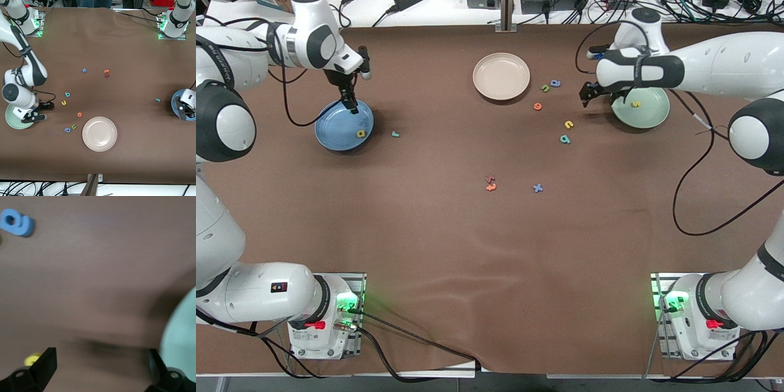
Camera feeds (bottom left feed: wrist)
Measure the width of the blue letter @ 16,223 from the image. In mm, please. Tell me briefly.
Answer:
Probably around 24mm.
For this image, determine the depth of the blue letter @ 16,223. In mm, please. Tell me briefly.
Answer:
170mm from the camera.
